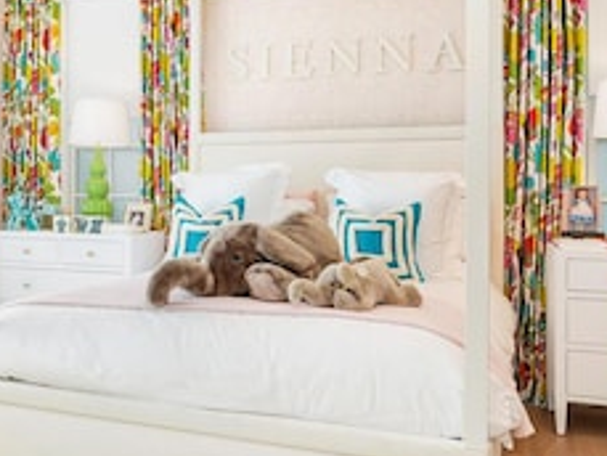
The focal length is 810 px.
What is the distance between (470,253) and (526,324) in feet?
6.99

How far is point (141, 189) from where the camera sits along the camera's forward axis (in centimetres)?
444

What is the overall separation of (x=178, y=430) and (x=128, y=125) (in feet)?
8.05

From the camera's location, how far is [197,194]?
372 cm

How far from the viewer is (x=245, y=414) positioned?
2227 mm

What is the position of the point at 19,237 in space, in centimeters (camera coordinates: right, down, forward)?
(-151, 5, 409)

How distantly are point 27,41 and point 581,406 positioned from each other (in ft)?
11.3

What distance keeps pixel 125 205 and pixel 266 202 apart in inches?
49.1

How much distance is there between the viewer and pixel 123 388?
229 centimetres

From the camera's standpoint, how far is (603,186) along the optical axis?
162 inches

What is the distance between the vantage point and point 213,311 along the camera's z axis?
7.54 ft

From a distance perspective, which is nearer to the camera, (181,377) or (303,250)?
(181,377)

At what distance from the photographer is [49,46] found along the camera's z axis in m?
4.46

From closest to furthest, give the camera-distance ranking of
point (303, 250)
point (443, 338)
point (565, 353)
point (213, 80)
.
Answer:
point (443, 338)
point (303, 250)
point (565, 353)
point (213, 80)

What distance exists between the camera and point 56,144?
4.50 m

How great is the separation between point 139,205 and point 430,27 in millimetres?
1707

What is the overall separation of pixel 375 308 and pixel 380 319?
181 mm

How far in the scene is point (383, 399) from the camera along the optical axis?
2.14m

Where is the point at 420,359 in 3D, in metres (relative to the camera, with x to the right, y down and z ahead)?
(0.27, 0.32, 2.13)

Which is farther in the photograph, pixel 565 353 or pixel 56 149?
pixel 56 149

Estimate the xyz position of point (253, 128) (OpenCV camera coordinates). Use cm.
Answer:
(-29, -53, 432)

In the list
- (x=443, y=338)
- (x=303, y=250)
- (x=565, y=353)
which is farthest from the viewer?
(x=565, y=353)
